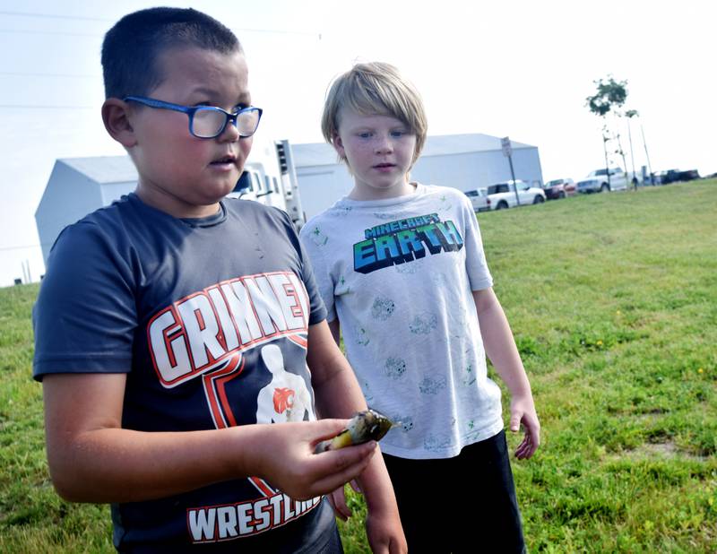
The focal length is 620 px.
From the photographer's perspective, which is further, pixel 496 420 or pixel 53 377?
pixel 496 420

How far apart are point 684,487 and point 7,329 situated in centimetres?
863

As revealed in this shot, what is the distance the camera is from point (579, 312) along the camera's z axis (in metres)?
7.88

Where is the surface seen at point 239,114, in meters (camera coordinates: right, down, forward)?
(-0.24, -0.33, 1.27)

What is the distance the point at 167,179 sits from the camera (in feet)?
4.10

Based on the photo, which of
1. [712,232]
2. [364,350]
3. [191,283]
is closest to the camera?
[191,283]

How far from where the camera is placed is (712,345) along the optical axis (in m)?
5.91

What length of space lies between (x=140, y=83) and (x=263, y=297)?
0.49m

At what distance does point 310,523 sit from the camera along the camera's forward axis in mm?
1333

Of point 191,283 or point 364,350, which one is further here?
point 364,350

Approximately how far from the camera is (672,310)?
7660 millimetres

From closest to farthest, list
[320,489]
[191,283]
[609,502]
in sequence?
[320,489]
[191,283]
[609,502]

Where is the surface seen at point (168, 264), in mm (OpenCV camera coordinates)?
(-368, -23, 1203)

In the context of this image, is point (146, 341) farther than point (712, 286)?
No

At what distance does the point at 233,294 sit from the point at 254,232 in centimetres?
23

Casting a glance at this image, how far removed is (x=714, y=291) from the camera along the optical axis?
27.2 feet

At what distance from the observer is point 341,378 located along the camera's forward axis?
1.54m

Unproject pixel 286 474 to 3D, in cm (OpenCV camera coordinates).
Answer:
(-11, 31, 98)

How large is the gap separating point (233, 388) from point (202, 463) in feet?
0.72

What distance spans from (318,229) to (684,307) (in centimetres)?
689

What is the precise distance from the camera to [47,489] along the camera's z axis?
382 cm

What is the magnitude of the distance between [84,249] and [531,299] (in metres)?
8.41

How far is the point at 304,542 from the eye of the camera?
1.29 meters
